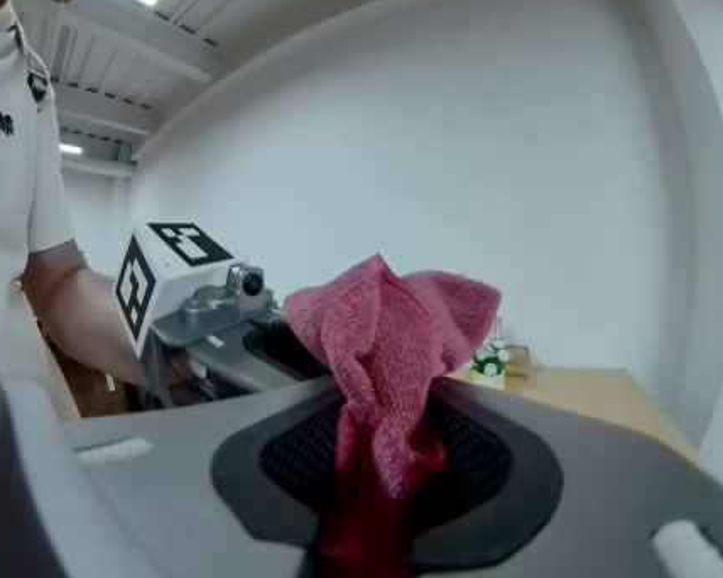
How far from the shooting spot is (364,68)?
106.4 cm

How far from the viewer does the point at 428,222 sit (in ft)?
3.335

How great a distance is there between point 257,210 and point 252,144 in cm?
49.1

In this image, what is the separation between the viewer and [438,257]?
101.3cm

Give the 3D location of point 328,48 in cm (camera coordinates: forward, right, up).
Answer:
(115.8, -24.7, 145.4)

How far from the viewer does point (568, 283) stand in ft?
2.535

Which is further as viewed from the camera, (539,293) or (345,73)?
(345,73)

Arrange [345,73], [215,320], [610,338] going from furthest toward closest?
[345,73]
[610,338]
[215,320]

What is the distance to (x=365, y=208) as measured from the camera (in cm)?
115.6

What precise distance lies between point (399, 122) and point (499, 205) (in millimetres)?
602

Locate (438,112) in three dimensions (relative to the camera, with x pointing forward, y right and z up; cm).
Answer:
(92.0, 32.7, 77.2)

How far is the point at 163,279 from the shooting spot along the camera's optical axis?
0.117 meters

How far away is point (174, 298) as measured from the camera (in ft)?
0.423

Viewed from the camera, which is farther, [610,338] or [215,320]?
[610,338]

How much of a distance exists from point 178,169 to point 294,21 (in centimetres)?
179.0

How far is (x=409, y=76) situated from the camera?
95.3 cm

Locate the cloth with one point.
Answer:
(384, 399)

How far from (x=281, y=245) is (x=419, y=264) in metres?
0.838
